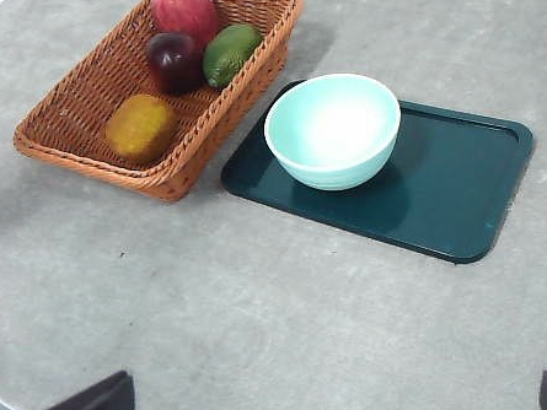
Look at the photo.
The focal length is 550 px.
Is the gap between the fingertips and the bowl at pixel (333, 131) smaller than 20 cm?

no

